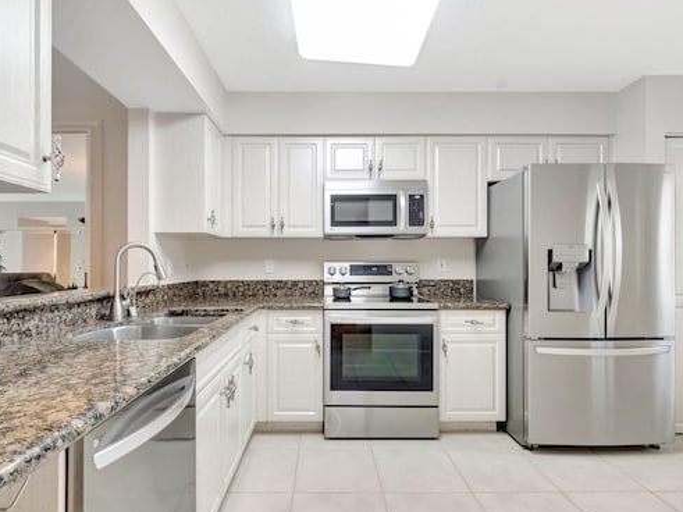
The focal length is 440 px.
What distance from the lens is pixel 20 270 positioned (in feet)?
11.1

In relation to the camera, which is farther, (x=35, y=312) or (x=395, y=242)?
(x=395, y=242)

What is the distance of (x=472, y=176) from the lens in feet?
10.7

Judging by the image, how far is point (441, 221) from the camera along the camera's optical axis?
3.25 meters

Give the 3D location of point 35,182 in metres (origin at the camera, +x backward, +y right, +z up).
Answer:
(-1.11, -0.79, 0.19)

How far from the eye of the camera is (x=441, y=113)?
3.24m

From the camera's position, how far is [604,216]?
264 centimetres

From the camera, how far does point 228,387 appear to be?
6.68 feet

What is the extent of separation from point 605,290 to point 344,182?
5.86ft

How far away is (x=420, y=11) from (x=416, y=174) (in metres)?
1.57

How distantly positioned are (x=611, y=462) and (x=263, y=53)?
10.3 feet

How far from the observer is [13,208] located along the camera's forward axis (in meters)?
3.49

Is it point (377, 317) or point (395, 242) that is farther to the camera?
point (395, 242)

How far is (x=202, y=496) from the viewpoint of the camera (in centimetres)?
161

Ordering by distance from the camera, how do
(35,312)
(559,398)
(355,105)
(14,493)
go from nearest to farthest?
(14,493) < (35,312) < (559,398) < (355,105)

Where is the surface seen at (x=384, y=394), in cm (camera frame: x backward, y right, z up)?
(-288, 28, -91)

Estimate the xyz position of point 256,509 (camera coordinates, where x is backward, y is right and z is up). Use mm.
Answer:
(-2008, -394, -1174)

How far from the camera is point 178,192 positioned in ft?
9.11

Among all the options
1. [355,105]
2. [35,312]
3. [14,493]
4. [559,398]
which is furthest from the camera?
[355,105]

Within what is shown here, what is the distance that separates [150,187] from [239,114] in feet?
2.93

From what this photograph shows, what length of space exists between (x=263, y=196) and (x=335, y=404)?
5.08ft

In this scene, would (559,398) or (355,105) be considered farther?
(355,105)

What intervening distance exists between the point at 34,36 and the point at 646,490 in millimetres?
3109
